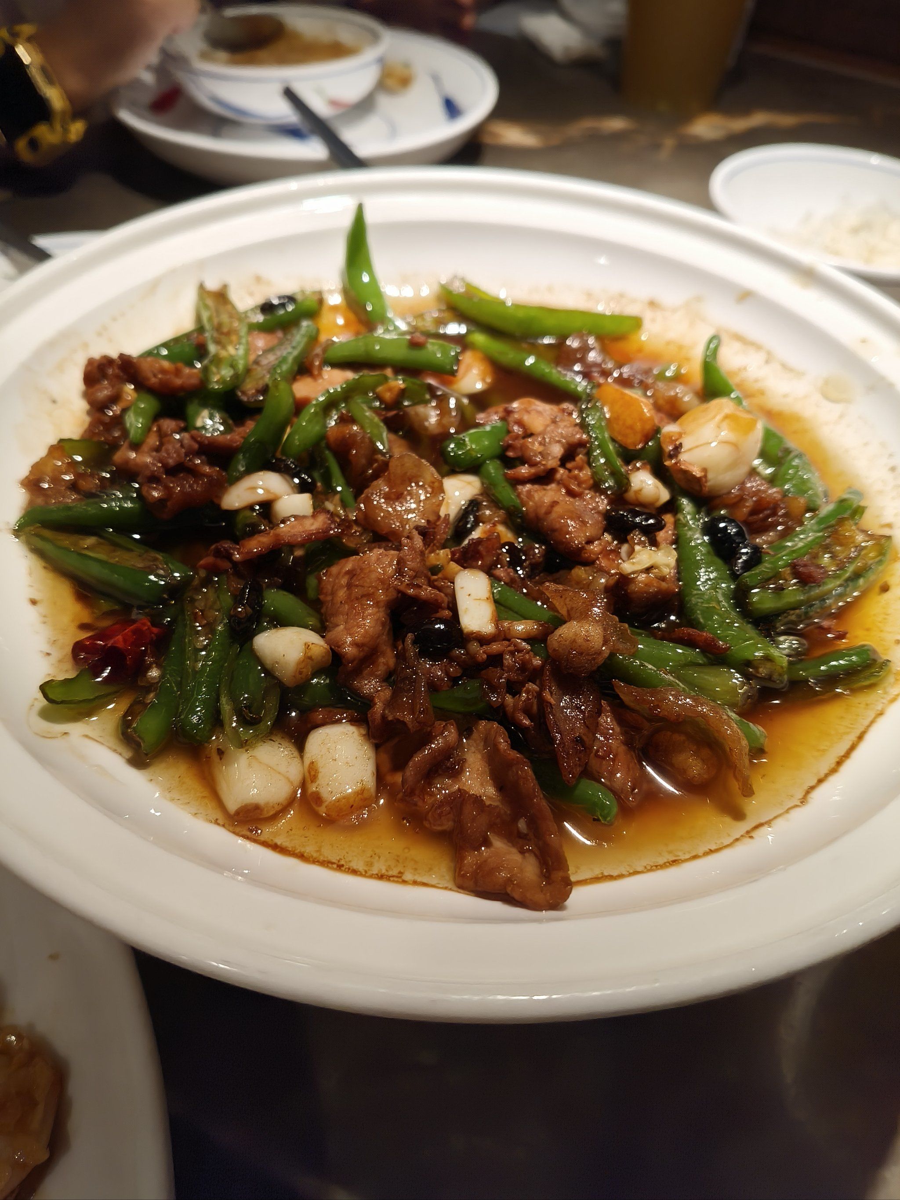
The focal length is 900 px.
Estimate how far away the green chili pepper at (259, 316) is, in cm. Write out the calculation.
Opposite edges: (164, 358), (321, 295)
True size ≈ 5.3 cm
Size in the image = √((321 − 164)² + (358 − 295)²) = 169 px
Depth = focal length × true size ÷ size in the image = 900 × 5.3 ÷ 169 = 28.2 cm
